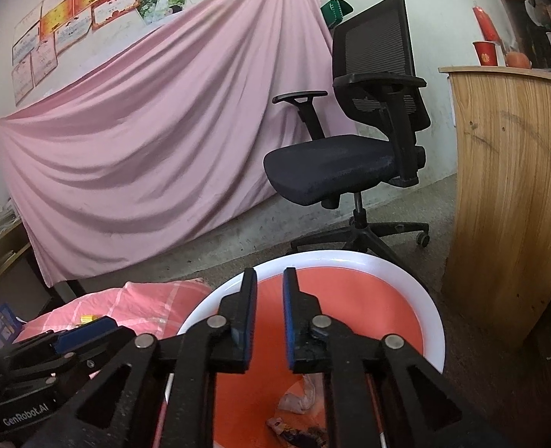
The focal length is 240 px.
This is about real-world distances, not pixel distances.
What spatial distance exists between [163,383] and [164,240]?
1043mm

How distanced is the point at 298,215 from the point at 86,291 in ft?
4.51

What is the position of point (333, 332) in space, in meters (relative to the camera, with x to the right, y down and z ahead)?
(0.019, 0.035, 0.069)

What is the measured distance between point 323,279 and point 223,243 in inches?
36.29

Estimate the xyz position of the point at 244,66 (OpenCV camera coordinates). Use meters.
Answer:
(-0.125, -0.655, 0.814)

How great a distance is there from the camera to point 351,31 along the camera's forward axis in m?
0.62

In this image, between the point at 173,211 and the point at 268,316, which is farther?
the point at 173,211

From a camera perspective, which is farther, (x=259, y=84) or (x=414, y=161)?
(x=259, y=84)

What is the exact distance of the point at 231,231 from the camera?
114.1 cm

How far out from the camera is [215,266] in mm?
1195

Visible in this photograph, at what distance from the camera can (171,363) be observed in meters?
0.06

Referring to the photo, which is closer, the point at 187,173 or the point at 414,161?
the point at 414,161

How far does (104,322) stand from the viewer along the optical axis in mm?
132

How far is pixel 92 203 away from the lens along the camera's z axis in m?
0.84

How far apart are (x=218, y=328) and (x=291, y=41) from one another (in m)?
1.08

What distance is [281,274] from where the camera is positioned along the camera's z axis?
30.9 centimetres

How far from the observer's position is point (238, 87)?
846mm
